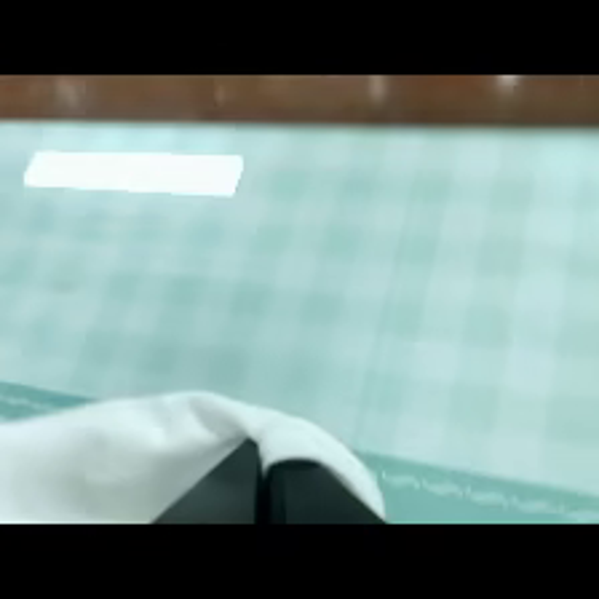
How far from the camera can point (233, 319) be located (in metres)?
0.641

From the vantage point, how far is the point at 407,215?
2.059 ft

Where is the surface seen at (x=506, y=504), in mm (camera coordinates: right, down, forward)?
(198, 138, 493)

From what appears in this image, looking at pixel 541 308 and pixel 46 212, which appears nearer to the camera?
pixel 541 308

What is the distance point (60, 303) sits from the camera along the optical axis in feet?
2.362

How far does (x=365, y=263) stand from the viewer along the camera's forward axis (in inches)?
24.39

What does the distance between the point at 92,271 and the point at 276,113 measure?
28.9cm

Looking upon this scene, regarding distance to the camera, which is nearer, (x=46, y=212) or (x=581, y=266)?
(x=581, y=266)

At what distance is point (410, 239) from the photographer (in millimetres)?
616

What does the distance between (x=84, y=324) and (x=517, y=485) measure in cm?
47.0

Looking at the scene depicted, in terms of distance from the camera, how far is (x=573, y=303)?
54.3 centimetres

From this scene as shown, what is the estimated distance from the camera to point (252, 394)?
1.966ft

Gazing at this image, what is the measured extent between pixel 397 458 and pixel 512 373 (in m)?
0.125

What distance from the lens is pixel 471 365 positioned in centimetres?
54.7

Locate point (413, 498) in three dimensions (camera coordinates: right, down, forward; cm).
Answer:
(12.8, 13.9, 51.3)

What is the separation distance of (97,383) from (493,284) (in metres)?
0.413

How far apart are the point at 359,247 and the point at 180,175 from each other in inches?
9.73

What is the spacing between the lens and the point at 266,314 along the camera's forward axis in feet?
2.069

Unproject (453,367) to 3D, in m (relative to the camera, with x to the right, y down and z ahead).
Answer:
(0.174, 0.031, 0.551)

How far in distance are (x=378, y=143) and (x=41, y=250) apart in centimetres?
42.5
